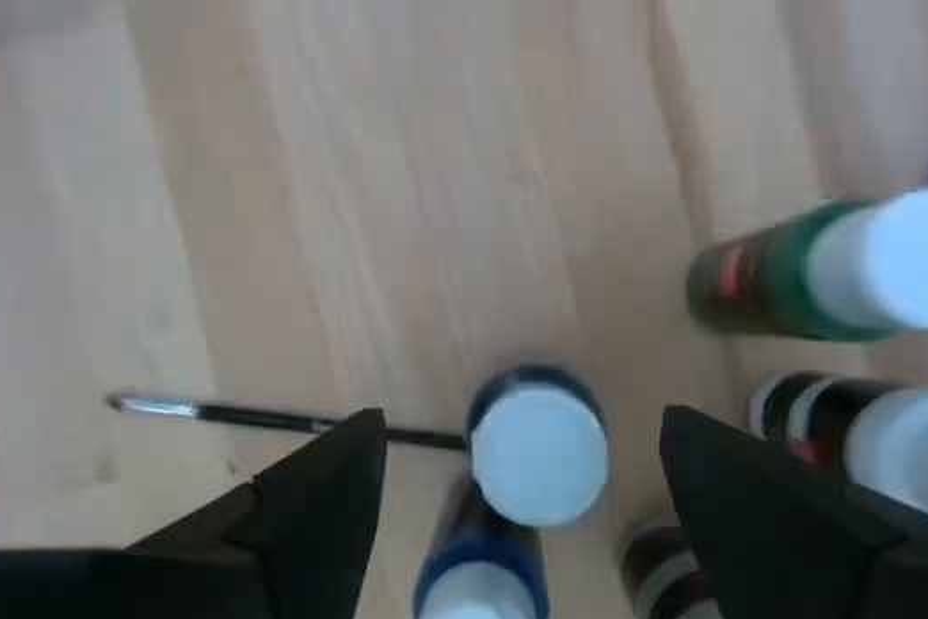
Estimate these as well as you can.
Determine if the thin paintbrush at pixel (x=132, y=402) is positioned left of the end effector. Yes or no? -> yes
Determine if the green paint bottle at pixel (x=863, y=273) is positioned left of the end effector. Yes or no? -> no
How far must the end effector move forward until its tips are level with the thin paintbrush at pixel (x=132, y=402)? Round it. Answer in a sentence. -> Moving straight along its axis, the tool tip reaches the level of the thin paintbrush at pixel (x=132, y=402) after 10 cm.
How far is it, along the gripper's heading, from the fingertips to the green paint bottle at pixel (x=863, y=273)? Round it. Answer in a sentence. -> Along the gripper's pointing direction, the green paint bottle at pixel (x=863, y=273) lies ahead of the fingertips by 1 cm.
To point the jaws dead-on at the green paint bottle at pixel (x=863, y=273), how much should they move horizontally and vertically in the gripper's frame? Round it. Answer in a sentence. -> To line the gripper up with the green paint bottle at pixel (x=863, y=273) in its own frame, it should move 7 cm right and 3 cm up.
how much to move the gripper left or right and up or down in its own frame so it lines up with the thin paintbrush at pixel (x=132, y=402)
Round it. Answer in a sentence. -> The sideways and vertical offset from the gripper's axis to the thin paintbrush at pixel (x=132, y=402) is 14 cm left and 5 cm down.
